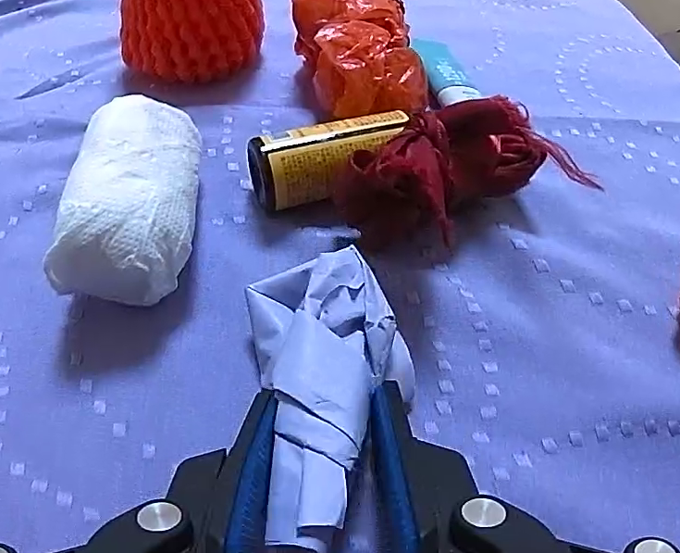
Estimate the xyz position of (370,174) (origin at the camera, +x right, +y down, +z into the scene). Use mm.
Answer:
(8, -26, 146)

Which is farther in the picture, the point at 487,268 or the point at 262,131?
the point at 262,131

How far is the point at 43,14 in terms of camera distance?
0.282 meters

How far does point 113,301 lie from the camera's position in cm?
15.1

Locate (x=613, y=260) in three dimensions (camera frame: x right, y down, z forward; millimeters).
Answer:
(87, -5, 166)

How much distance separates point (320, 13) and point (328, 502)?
16.9cm

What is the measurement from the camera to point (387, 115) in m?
0.173

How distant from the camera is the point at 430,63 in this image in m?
0.221

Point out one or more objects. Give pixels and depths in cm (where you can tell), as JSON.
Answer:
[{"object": "white paper roll", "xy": [128, 202], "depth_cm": 13.1}, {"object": "orange foam net", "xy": [192, 3]}, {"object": "dark red rag", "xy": [447, 165]}, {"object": "yellow-labelled tube", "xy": [317, 160], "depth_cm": 16.4}, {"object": "crumpled orange plastic bag", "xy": [359, 44], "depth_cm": 18.3}, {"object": "small teal box", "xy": [447, 74], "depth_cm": 21.6}]

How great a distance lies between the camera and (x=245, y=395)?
0.443 feet

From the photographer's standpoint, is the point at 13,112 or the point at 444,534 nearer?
the point at 444,534

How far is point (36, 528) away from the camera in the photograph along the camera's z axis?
108 millimetres

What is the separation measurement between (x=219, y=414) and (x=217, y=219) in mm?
66

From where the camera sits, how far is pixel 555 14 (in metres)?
0.287

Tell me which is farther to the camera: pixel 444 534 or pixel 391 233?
pixel 391 233

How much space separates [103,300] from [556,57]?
9.05 inches

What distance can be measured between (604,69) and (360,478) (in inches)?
9.04

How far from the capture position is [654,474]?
121 millimetres
